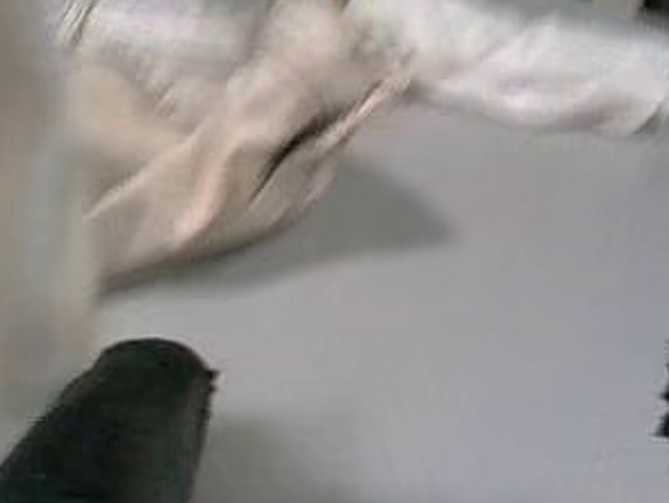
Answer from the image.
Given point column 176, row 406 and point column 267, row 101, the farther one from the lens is point column 267, row 101.
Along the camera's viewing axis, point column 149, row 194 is 37.1 centimetres out.
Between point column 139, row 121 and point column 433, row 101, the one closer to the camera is point column 139, row 121.
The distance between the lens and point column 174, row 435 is 8.7 centimetres.
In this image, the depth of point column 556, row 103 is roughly 61.1 centimetres.
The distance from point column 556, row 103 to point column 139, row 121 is 31.9 centimetres.
